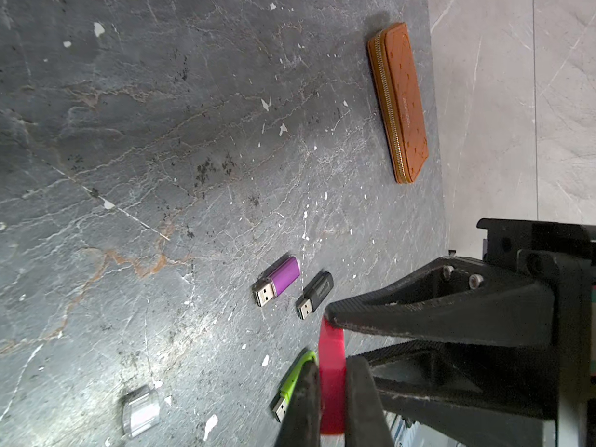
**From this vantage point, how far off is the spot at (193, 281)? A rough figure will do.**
Around 20 centimeters.

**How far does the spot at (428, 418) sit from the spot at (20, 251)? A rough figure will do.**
Estimated: 17 centimeters.

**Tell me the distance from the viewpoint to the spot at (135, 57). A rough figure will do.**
Somewhere near 17 centimeters.

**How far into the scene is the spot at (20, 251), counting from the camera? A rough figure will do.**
Close to 14 centimeters.

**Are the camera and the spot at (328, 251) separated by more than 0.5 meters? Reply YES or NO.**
NO

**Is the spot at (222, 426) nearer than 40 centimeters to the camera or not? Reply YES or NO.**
YES

